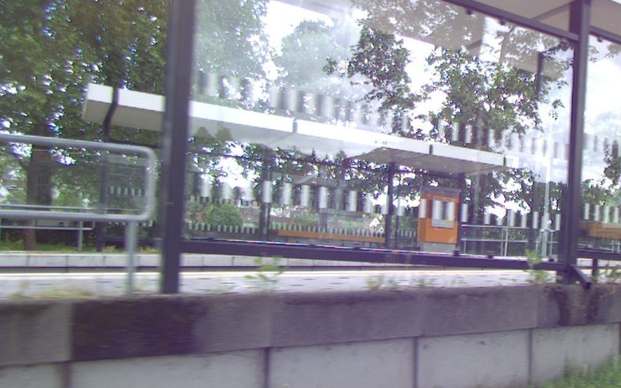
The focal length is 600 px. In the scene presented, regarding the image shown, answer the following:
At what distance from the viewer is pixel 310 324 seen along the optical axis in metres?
4.27

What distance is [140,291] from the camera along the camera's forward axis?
4.15 metres

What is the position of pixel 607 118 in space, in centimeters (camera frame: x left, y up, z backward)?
(-1637, 411, -3160)

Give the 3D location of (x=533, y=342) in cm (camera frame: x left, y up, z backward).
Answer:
(-199, -128, -510)

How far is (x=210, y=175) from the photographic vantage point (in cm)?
433

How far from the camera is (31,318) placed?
12.1 ft

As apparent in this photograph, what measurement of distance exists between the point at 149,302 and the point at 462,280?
283 cm

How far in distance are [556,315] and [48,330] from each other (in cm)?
390

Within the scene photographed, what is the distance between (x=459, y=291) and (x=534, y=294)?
84cm

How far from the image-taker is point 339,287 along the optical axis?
447 centimetres

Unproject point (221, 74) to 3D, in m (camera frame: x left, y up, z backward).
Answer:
(0.57, 0.75, -4.28)

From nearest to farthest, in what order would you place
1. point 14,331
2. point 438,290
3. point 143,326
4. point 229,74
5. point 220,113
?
point 14,331
point 143,326
point 229,74
point 438,290
point 220,113

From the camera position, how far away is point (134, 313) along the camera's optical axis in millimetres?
3848

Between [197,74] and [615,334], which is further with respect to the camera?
[615,334]

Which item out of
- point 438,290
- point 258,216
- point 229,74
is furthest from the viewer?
point 258,216

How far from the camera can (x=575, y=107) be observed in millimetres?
5394

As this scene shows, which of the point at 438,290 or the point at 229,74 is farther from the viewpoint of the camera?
the point at 438,290

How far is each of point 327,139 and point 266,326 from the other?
439 inches

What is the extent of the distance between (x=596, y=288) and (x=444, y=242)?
12.2 metres

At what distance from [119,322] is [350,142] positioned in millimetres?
11851

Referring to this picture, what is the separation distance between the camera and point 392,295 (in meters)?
4.50

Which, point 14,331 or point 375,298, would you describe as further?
point 375,298

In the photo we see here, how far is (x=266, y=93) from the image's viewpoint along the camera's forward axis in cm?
442
